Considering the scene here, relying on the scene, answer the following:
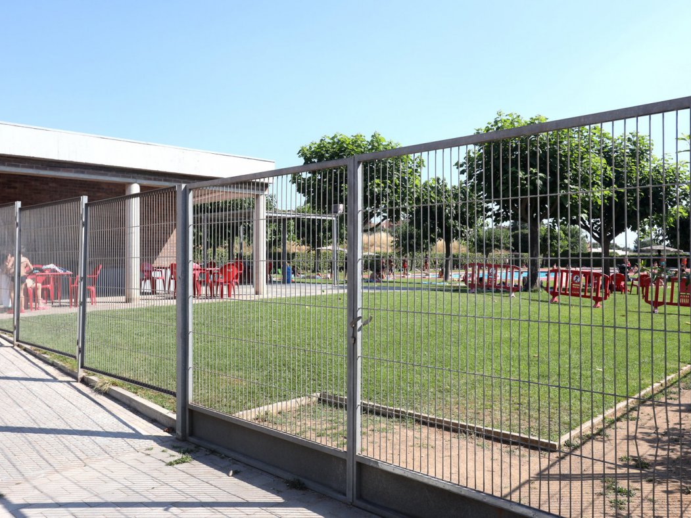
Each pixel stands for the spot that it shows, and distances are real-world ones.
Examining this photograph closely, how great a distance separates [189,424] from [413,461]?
2715 mm

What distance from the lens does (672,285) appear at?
112 inches

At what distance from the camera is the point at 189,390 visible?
17.9ft

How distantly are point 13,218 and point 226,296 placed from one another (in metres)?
6.31

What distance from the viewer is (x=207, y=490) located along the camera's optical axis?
14.0 ft

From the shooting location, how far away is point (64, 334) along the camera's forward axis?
313 inches

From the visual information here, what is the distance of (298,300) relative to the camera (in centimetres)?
455

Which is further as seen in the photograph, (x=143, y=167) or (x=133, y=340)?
(x=143, y=167)

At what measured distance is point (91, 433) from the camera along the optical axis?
5.51 meters

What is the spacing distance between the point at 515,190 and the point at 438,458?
2404 millimetres

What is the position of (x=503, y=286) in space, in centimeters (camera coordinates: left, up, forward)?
(-89, -16, 328)

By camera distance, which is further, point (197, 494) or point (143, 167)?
point (143, 167)

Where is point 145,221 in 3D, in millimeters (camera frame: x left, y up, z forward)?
(2064, 384, 6015)

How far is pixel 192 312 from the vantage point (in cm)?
552

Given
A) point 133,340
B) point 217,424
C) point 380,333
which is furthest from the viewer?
point 133,340

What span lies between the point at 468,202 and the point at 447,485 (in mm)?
1672

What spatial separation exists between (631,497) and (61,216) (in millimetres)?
7379

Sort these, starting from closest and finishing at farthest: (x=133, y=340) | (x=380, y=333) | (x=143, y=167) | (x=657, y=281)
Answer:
(x=657, y=281)
(x=380, y=333)
(x=133, y=340)
(x=143, y=167)

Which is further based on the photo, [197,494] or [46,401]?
[46,401]

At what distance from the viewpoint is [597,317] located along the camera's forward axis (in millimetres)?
3065

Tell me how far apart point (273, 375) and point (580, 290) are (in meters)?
3.97

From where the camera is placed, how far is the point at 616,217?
2909 millimetres

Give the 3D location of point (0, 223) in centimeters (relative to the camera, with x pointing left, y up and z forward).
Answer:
(598, 61, 1010)
